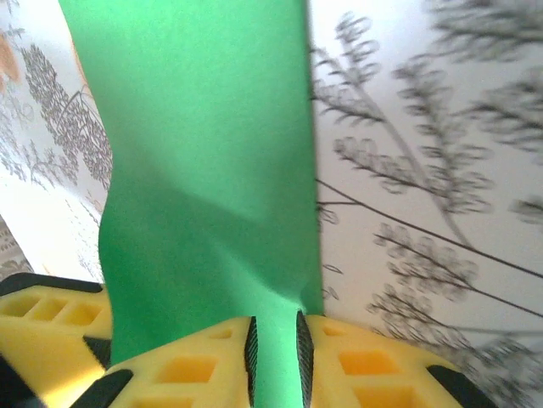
The sheet @ (204,170) has a depth from the camera of nine centimetres.
Comparing the spot at (304,251) with the spot at (181,186), the nearer to the camera is the spot at (304,251).
In this photo, of the spot at (118,134) and the spot at (3,248), the one closer to the camera is the spot at (118,134).
The image puts the spot at (361,363) at a depth of seven centimetres.
